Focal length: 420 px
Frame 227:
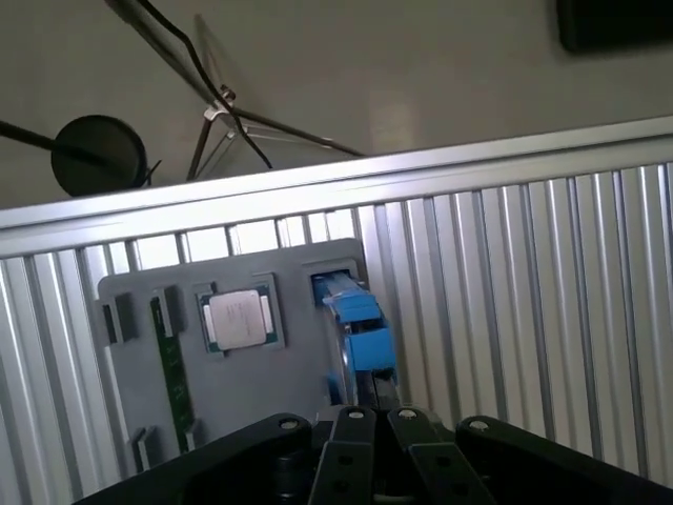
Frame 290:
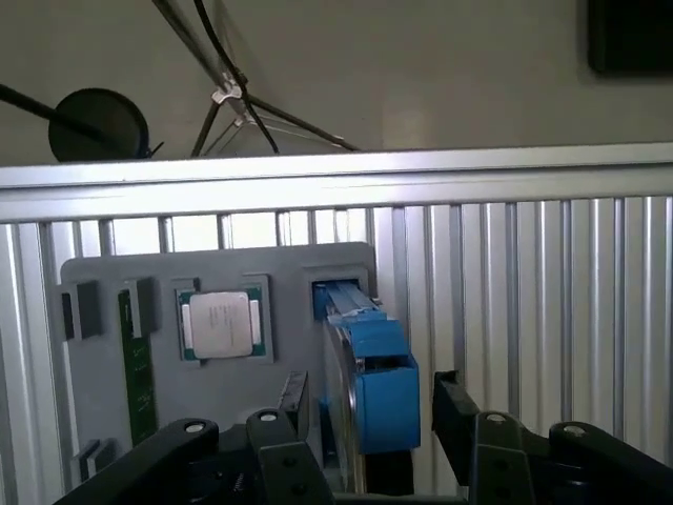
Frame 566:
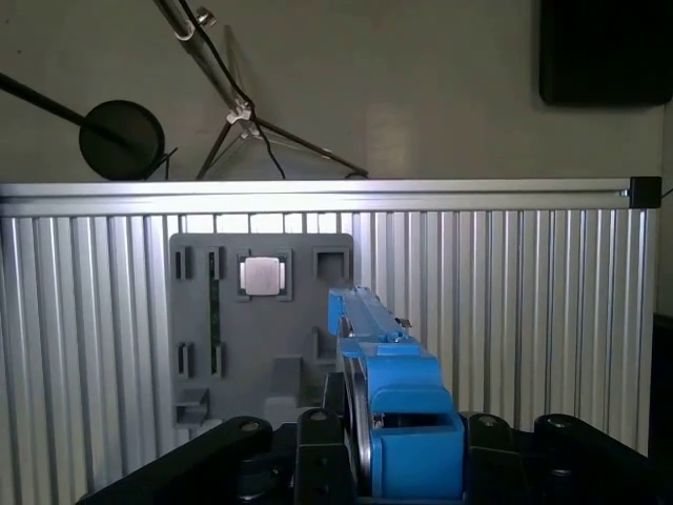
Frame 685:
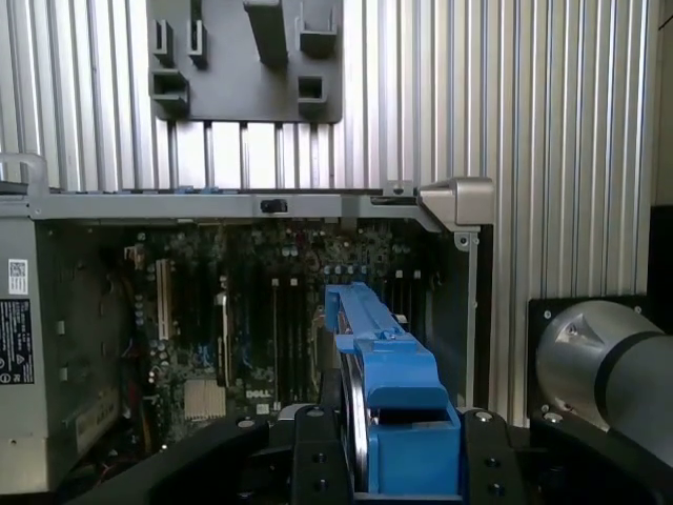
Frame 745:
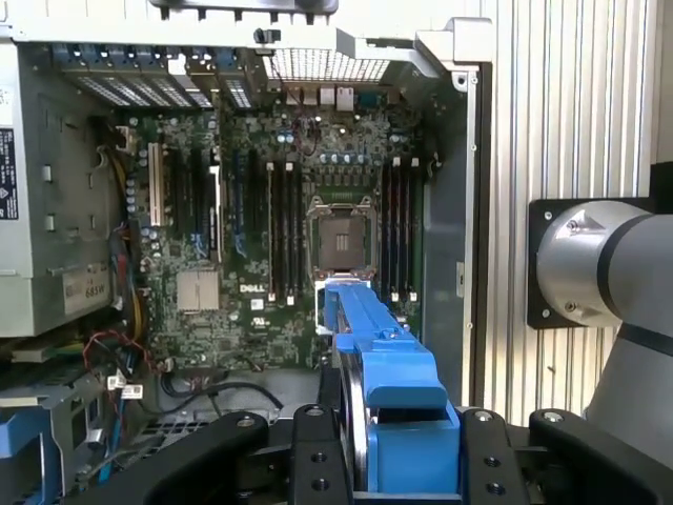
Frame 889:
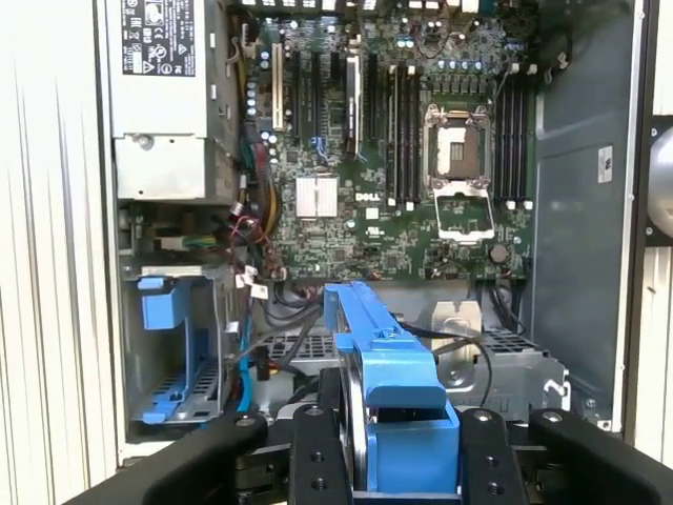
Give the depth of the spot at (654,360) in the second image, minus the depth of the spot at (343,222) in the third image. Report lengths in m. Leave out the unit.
-0.171

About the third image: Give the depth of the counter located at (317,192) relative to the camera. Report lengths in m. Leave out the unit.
0.474

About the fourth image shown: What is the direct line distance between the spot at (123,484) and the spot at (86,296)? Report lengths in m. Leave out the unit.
0.339

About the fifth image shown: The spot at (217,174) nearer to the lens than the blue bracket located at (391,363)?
No.

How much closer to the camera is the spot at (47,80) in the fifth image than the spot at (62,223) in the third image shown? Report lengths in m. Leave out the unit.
0.135

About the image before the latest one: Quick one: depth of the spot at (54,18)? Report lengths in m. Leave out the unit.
0.285

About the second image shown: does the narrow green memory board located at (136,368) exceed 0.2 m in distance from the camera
Yes.

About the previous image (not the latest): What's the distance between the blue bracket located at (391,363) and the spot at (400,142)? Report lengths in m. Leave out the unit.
0.383

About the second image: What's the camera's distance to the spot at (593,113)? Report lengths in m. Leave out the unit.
1.171

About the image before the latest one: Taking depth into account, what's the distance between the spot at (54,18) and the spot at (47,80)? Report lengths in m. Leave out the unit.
0.054

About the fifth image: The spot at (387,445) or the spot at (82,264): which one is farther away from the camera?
spot at (82,264)

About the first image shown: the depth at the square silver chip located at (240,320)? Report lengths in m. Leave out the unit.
0.320

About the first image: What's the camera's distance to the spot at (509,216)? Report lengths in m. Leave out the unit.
0.350

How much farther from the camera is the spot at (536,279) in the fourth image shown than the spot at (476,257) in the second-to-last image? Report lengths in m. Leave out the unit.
0.192

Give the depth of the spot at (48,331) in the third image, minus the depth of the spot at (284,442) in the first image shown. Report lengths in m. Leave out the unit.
0.367

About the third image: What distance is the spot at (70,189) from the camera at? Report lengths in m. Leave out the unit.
0.453

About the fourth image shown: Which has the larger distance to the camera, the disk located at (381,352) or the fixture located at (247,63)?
fixture

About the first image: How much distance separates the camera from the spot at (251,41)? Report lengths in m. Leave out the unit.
1.191

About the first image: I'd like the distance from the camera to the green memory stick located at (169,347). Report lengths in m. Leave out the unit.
0.316

